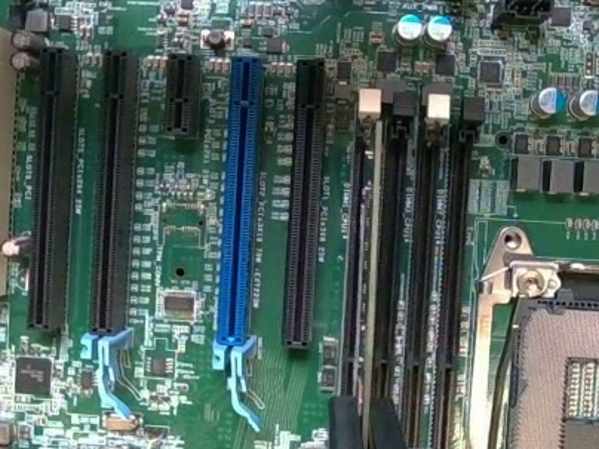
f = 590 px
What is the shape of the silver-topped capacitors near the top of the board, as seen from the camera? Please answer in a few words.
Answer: Round, like short cylinders.
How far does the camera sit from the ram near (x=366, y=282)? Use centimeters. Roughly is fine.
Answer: 19cm
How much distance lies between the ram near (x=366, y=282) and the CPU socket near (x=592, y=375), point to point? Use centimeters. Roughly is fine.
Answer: 8cm
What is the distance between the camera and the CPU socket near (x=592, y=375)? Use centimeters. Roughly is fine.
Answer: 19cm
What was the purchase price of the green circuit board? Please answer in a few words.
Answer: The photo cannot show that.
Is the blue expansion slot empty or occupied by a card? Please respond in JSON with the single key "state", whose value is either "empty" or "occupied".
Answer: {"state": "empty"}
